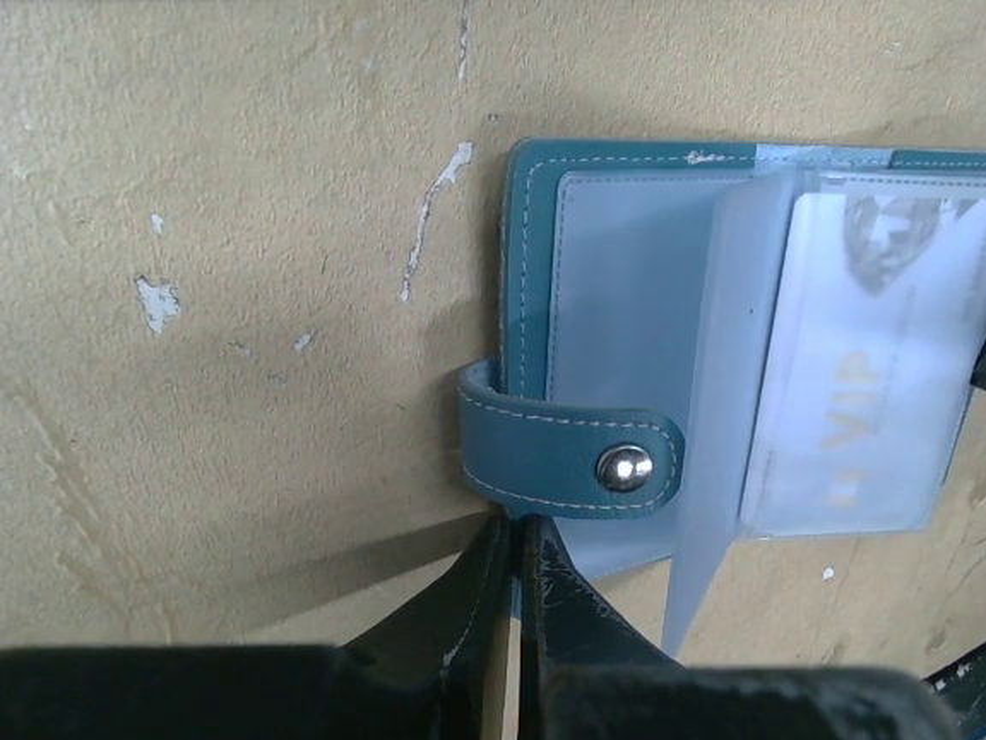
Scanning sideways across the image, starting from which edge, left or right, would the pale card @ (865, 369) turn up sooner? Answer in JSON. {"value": "right"}
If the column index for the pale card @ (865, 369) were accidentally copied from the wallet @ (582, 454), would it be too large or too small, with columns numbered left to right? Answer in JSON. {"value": "too small"}
